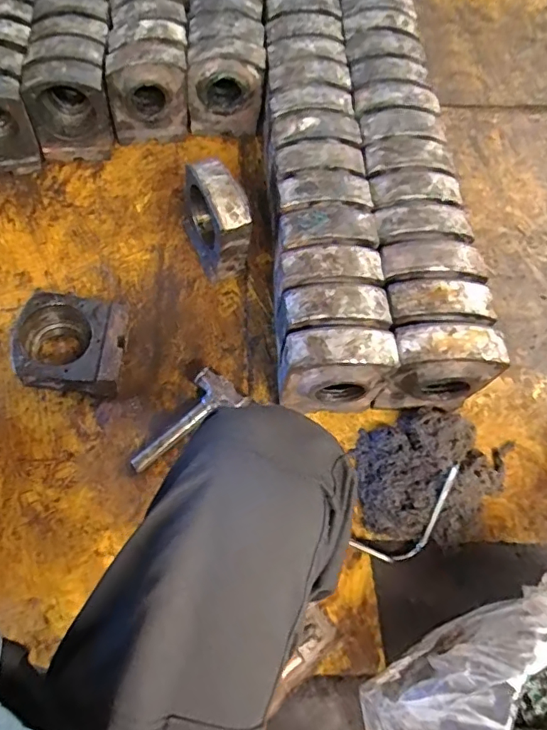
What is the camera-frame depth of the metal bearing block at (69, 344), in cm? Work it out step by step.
Edge pixels: (10, 334), (123, 353)
True size across the line of sight ≈ 20.7 cm
Size in the image = √((123 - 10)² + (353 - 334)²) = 115 px
Focal length ≈ 500 px
Distance from the camera = focal length × true size / size in the image = 500 × 20.7 / 115 = 90.0 cm
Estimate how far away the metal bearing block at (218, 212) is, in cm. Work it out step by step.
Edge pixels: (203, 160), (232, 276)
True size across the line of sight ≈ 22.8 cm
Size in the image = √((232 - 203)² + (276 - 160)²) = 120 px
Distance from the camera = focal length × true size / size in the image = 500 × 22.8 / 120 = 95.0 cm
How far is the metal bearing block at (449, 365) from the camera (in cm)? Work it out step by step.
Edge pixels: (374, 406), (501, 335)
True size across the line of sight ≈ 24.0 cm
Size in the image = √((501 - 374)² + (406 - 335)²) = 145 px
Distance from the camera = focal length × true size / size in the image = 500 × 24.0 / 145 = 82.8 cm
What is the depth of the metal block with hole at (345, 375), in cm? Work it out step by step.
Edge pixels: (278, 366), (399, 366)
True size across the line of sight ≈ 19.5 cm
Size in the image = 399 - 278 = 121 px
Distance from the camera = focal length × true size / size in the image = 500 × 19.5 / 121 = 80.6 cm
